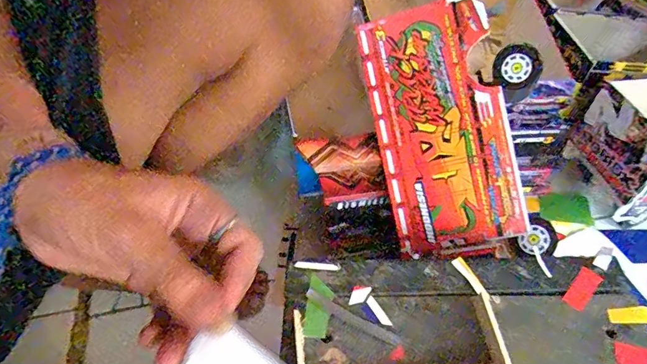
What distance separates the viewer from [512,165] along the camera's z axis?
0.420 meters

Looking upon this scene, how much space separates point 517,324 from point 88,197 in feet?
0.950

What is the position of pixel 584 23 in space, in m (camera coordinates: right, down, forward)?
(0.489, -0.297, 0.782)

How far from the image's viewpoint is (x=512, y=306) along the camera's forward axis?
32.0cm

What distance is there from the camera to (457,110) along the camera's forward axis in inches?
17.36

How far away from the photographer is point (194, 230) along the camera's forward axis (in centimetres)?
24.1

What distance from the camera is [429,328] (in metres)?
0.310

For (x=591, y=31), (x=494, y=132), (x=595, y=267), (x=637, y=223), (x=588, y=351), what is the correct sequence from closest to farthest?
(x=588, y=351) → (x=595, y=267) → (x=494, y=132) → (x=637, y=223) → (x=591, y=31)

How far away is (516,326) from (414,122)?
234 mm

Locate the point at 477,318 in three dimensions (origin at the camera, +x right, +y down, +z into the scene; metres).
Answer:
(0.117, 0.103, 0.311)

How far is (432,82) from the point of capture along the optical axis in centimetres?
44.9

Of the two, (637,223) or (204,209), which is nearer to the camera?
(204,209)

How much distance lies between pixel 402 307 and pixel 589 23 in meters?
0.751

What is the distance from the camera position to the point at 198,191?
25.1 cm

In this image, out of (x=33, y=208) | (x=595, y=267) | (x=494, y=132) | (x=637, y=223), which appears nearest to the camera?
(x=33, y=208)

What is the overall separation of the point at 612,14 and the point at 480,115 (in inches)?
17.82

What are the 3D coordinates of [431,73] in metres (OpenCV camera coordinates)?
(0.113, -0.111, 0.448)

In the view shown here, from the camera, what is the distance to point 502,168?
425 mm

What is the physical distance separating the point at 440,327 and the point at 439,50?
0.911ft

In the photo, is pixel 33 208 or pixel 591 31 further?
pixel 591 31

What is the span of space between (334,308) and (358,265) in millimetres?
43

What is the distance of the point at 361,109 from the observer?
480mm

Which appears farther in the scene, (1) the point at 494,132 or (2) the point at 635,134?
(2) the point at 635,134
